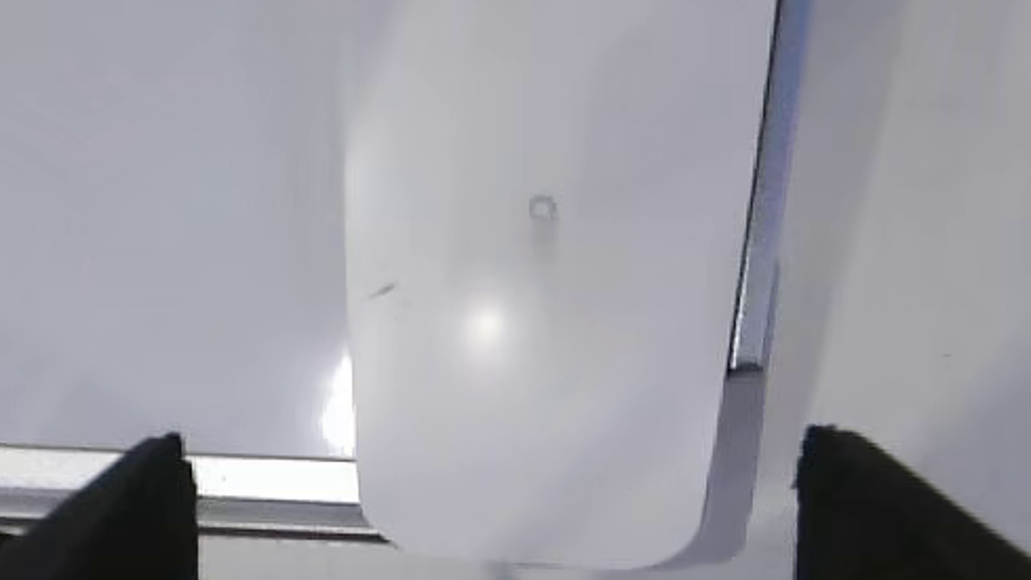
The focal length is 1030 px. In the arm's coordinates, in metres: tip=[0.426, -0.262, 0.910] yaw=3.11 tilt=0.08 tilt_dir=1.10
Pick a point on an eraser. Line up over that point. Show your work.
Eraser: pixel (559, 195)
Going straight down, the gripper lands at: (495, 288)
Error right in the image ≈ 0.010 m
Error up in the image ≈ 0.015 m
Image right, in the arm's axes = (cos(yaw), sin(yaw)) = (cos(3.11), sin(3.11)) = (-1.000, 0.032)
Image up, in the arm's axes = (-sin(yaw), cos(yaw)) = (-0.032, -1.000)
Move = error right × image right + error up × image up = 0.010 × (-1.000, 0.032) + 0.015 × (-0.032, -1.000) = (-0.010, -0.015) m
New position = tip + move = (0.426, -0.262) + (-0.010, -0.015) = (0.416, -0.277) m
Distance to move = √((-0.010)² + (-0.015)²) = 0.018 m
Lined up already (within 0.02 m)? 0.018 < 0.02, so yes
